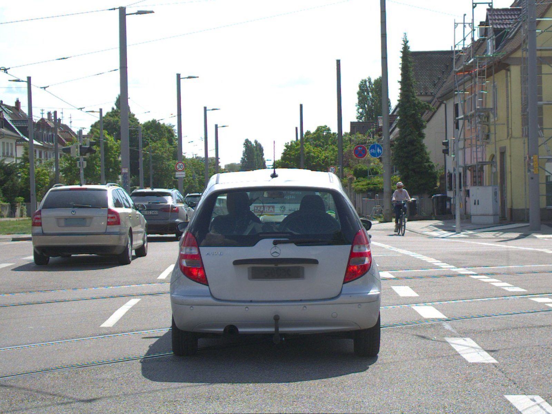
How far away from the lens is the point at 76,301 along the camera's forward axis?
15094mm

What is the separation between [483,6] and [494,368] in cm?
3644

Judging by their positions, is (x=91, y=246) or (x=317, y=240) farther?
(x=91, y=246)

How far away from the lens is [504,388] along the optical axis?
8.66 m

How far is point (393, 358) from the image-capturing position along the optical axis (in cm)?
995

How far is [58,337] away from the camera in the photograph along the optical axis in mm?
11460

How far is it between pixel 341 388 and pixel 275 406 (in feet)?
2.96

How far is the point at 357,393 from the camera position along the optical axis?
8.46m

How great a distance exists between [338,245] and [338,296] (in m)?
0.39

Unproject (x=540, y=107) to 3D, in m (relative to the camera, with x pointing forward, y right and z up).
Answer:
(39.17, 8.78, 3.29)

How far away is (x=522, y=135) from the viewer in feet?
146

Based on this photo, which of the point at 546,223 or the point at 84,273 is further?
the point at 546,223

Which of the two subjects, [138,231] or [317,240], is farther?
[138,231]

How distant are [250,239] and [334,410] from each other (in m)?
1.77

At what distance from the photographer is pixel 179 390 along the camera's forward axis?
8.55 metres

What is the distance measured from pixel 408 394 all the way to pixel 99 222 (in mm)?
12104

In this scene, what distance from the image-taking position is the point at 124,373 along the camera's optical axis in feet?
30.0

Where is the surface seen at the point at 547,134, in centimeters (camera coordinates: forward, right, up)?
(3915, 902, 240)

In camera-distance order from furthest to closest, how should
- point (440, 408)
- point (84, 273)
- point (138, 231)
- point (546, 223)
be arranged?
point (546, 223)
point (138, 231)
point (84, 273)
point (440, 408)

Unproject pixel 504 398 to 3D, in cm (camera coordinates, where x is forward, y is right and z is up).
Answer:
(822, 159, -133)

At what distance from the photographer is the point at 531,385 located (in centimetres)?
883

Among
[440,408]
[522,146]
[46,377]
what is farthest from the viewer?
[522,146]

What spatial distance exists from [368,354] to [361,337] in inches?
29.8
